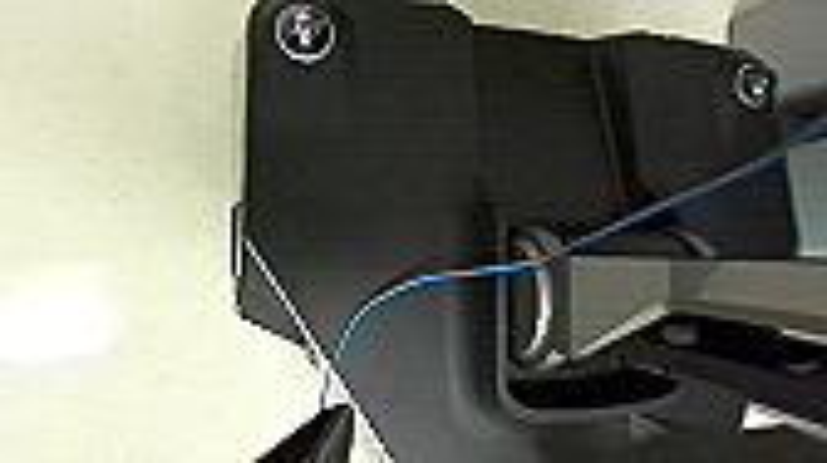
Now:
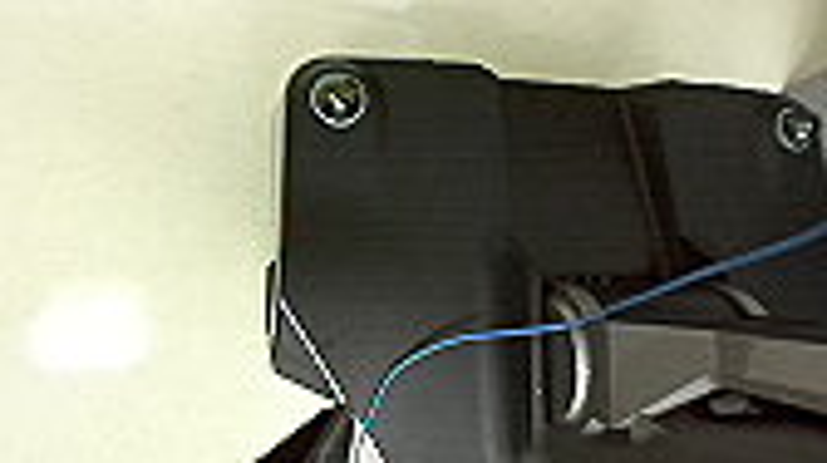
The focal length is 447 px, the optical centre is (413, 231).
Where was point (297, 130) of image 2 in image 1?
[261, 65]
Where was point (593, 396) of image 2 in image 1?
[553, 329]
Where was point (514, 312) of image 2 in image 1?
[480, 253]
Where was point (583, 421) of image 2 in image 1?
[544, 352]
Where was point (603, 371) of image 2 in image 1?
[563, 305]
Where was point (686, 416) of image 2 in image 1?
[641, 342]
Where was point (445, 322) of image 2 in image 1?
[413, 263]
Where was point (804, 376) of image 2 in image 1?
[748, 293]
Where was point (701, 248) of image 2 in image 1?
[657, 194]
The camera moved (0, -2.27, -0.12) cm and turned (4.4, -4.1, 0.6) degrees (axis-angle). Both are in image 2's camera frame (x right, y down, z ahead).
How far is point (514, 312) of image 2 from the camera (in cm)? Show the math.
Match in image 1: (480, 253)
Lens distortion: small
Without the rotation = (480, 253) rotated by (-4.4, 4.1, -0.6) degrees = (514, 287)
Disparity in y = 287 - 312 = -25 px
Pixels from centre = 287 - 231 = 56 px
Depth = (focal length · move down - pixels from centre · move ahead) / disparity = (447 · (-2.27) - 56 · (-0.12)) / (-25) = (-1014.69 - (-6.72)) / (-25) = -1007.97 / (-25) = 40.3 cm
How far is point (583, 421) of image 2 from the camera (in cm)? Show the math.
Match in image 1: (544, 352)
Lens distortion: small
Without the rotation = (544, 352) rotated by (-4.4, 4.1, -0.6) degrees = (585, 392)
Disparity in y = 392 - 421 = -29 px
Pixels from centre = 392 - 231 = 161 px
Depth = (focal length · move down - pixels from centre · move ahead) / disparity = (447 · (-2.27) - 161 · (-0.12)) / (-29) = (-1014.69 - (-19.32)) / (-29) = -995.37 / (-29) = 34.3 cm
